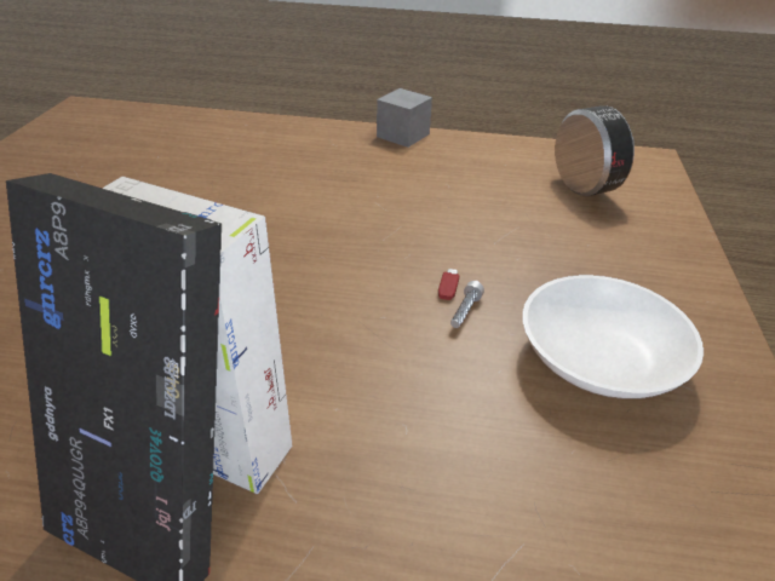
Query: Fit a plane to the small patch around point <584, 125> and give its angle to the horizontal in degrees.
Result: 90
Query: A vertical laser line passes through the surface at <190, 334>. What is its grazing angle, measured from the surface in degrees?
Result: 0
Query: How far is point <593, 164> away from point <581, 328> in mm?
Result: 204
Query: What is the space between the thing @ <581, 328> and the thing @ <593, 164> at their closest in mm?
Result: 153
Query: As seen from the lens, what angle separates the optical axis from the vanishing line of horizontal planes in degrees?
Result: 38
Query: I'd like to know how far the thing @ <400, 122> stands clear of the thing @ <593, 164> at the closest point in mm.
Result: 156
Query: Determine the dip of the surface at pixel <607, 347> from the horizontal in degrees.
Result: 0
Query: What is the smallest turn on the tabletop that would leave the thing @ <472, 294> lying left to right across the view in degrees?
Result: 65
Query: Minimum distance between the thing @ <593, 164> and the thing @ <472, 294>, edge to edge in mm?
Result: 191
